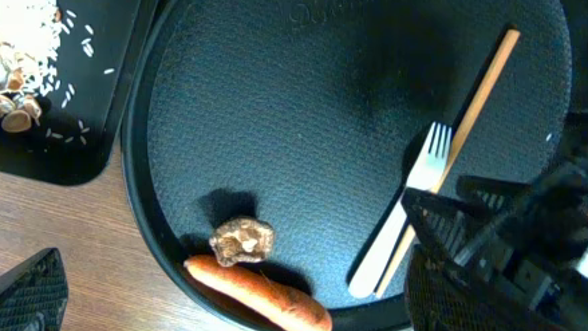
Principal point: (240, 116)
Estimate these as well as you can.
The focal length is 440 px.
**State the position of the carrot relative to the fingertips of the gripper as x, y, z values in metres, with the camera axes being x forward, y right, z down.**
(0.236, 0.028, 0.107)

